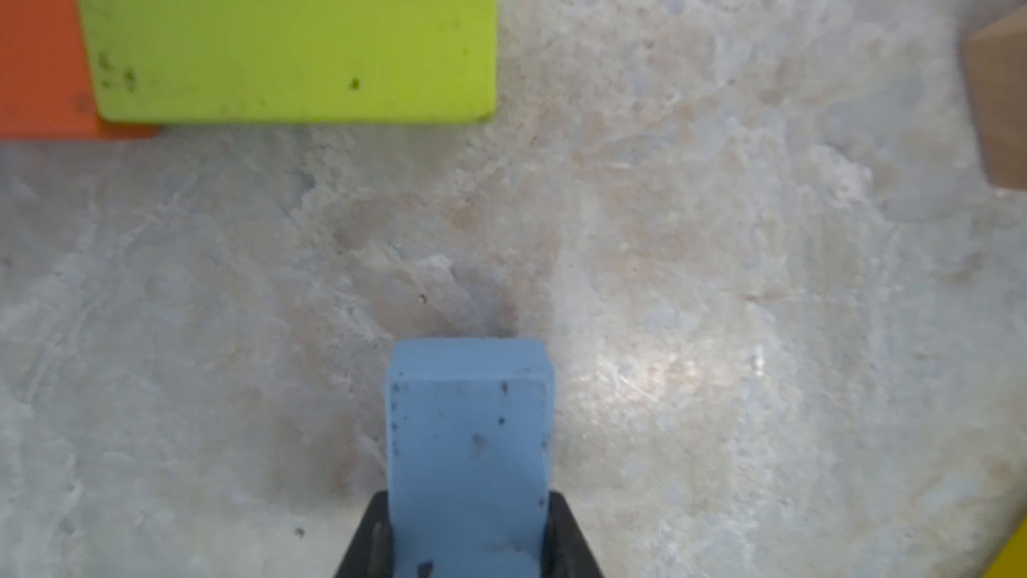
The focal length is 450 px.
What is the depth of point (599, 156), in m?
0.09
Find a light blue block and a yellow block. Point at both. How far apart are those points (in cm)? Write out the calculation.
Light blue block: at (471, 391), depth ≈ 7.3 cm
Yellow block: at (300, 3), depth ≈ 6.6 cm
Offset across the image ≈ 6.0 cm
Depth offset = 7.3 - 6.6 = 0.7 cm
Total distance = √(offset across the image² + depth offset²) = √(6.0² + 0.7²) = 6.0 cm
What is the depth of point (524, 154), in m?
0.09
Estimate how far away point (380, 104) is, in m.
0.07
